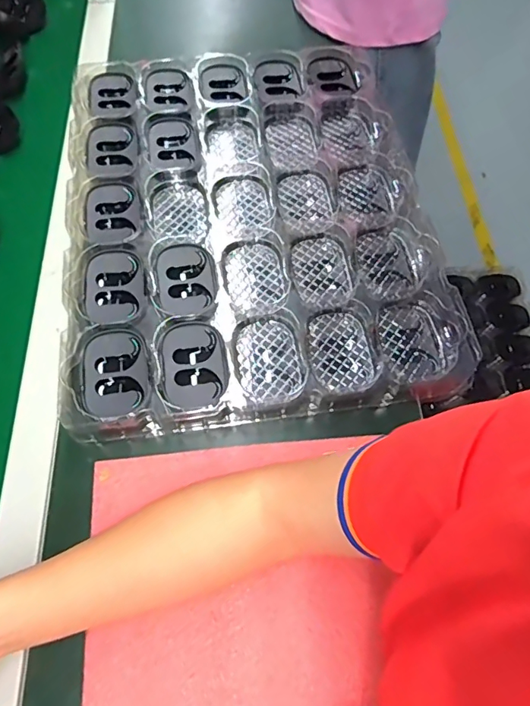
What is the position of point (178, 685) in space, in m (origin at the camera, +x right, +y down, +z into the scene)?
(-0.065, 0.252, 0.362)

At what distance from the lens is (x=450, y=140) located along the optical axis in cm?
156.7

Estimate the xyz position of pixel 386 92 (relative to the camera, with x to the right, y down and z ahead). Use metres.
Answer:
(0.195, -0.418, 0.765)

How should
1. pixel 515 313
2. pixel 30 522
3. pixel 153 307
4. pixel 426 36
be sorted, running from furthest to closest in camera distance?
pixel 515 313, pixel 426 36, pixel 153 307, pixel 30 522

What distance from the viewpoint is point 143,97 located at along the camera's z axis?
1.970 ft

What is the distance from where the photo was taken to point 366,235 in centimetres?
53.2

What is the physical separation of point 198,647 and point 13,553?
17.4 cm

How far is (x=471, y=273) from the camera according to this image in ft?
3.35

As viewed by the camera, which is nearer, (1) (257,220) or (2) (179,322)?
(2) (179,322)

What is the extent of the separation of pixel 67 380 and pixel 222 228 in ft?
0.77

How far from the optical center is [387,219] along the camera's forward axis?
540mm

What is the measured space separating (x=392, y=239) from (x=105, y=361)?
13.00 inches

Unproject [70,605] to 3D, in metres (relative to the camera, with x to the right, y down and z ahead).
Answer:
(-0.148, 0.193, 0.365)

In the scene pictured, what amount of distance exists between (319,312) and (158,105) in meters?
0.34

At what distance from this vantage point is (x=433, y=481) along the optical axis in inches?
9.59

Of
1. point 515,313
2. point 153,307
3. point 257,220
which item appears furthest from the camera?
point 515,313

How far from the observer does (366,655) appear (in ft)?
1.21

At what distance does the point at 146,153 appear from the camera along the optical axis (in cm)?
56.3

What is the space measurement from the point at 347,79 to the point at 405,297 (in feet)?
1.08

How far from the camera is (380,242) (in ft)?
1.74

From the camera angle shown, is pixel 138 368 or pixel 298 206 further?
pixel 298 206

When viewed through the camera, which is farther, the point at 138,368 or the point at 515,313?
the point at 515,313

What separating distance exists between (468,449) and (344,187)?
0.41m
